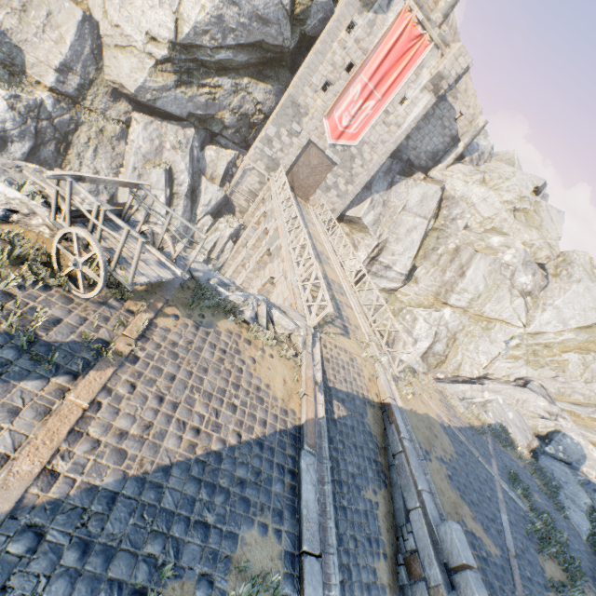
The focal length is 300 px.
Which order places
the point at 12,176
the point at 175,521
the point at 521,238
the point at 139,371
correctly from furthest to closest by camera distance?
the point at 521,238, the point at 12,176, the point at 139,371, the point at 175,521

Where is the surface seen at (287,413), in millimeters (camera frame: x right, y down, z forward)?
(-236, 2531, 6559)

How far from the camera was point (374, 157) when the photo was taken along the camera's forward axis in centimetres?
2425

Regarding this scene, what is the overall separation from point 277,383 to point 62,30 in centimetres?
2450

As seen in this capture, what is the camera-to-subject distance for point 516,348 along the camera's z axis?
74.3 feet

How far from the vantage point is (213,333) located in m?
6.85

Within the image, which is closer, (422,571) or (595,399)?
(422,571)

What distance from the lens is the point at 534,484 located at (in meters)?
13.1

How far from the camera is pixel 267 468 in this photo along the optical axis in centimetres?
528

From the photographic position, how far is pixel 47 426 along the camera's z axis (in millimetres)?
3678

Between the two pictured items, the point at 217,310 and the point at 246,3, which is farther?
the point at 246,3

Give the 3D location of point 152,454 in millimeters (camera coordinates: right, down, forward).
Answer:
(-2080, 2240, 4254)

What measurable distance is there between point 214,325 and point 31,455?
400cm

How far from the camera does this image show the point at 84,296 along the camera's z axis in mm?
5164

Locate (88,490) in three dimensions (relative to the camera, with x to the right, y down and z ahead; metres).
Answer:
(-2.50, 2.29, 3.54)

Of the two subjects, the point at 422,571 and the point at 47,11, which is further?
the point at 47,11

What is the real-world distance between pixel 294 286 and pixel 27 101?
19160 mm

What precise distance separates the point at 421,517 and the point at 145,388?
6851 millimetres

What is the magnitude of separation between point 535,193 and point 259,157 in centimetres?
2914

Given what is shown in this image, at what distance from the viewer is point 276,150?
23.0m

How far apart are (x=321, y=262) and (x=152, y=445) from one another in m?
12.9

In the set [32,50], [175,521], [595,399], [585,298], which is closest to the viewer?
[175,521]

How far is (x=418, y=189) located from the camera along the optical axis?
2723cm
